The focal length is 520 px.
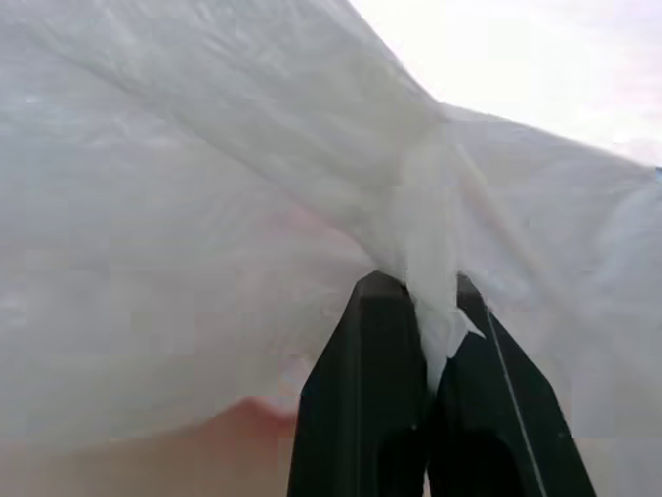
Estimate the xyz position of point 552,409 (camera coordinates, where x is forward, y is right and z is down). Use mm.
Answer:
(64, 28, 21)

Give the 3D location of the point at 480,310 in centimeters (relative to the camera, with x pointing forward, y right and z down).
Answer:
(7.1, 2.1, 0.9)

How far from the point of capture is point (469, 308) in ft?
0.221

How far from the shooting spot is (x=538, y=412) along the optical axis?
64 millimetres

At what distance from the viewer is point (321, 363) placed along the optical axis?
67 mm

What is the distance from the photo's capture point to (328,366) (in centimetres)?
6.6

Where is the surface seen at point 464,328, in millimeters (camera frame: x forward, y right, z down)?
(74, 19, 12)

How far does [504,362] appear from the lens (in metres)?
0.067

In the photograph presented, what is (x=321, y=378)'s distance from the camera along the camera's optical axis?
66 mm

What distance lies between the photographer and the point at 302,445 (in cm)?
6.3

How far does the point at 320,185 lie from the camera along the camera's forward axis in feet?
0.369

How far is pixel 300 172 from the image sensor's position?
112 millimetres
